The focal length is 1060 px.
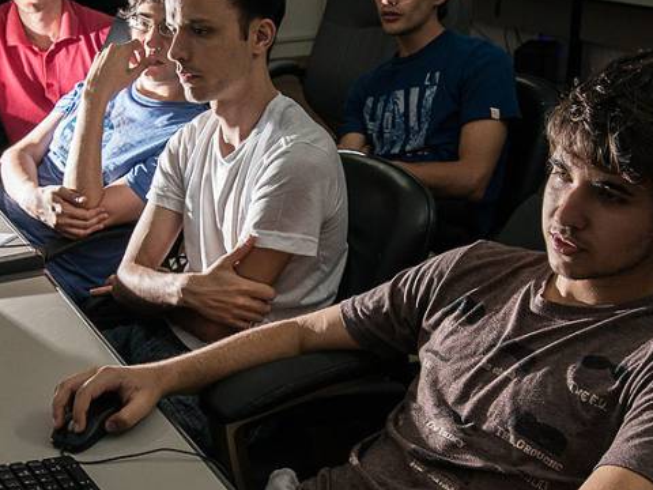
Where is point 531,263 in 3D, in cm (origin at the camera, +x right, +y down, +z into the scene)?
(30, 3, 157)

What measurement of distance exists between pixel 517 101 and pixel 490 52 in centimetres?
15

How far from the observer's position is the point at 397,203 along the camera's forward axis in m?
1.85

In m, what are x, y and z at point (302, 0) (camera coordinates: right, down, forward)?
(-0.15, -1.57, 6.79)

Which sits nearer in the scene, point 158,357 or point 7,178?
point 158,357

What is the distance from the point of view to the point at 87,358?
1603 millimetres

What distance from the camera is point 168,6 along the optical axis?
2.07 metres

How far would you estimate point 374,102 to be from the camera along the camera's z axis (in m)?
3.00

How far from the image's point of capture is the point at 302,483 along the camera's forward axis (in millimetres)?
1534

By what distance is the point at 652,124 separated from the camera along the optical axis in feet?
4.39

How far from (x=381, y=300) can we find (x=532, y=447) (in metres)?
0.38

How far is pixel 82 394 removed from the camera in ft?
4.63

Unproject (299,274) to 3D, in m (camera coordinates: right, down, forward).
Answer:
(-0.05, 0.05, 1.90)

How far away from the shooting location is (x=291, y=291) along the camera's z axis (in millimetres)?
1894

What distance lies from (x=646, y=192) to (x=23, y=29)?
228 cm

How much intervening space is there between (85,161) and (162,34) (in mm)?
347

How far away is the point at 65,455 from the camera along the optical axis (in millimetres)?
1345

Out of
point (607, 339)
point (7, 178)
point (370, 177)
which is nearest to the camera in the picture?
point (607, 339)

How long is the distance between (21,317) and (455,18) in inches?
78.4

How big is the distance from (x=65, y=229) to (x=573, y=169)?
1.33 metres

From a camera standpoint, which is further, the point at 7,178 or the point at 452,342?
the point at 7,178

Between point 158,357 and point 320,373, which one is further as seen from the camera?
point 158,357

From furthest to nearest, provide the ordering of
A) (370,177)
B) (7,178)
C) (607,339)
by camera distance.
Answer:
(7,178) > (370,177) > (607,339)
